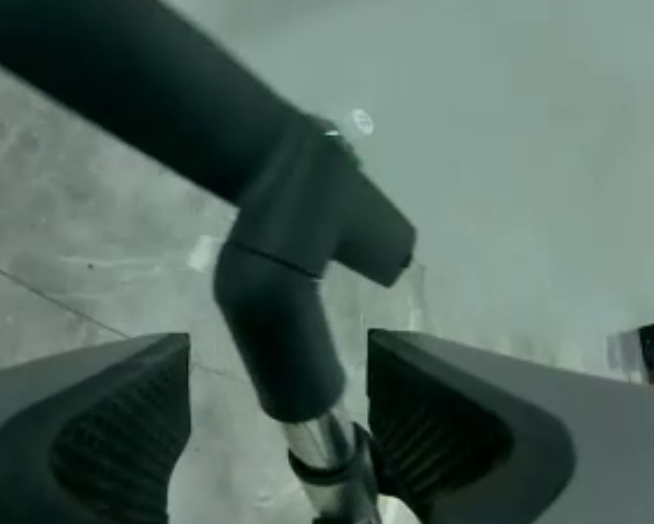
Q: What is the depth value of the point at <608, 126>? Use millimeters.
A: ~358 mm
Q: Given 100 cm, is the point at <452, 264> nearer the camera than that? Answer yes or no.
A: yes
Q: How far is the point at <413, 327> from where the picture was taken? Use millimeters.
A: ~679 mm
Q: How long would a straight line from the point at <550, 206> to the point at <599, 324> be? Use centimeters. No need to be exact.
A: ~68 cm
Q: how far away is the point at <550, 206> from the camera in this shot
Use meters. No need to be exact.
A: ~0.51 m
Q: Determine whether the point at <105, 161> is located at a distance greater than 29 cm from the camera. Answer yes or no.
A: yes
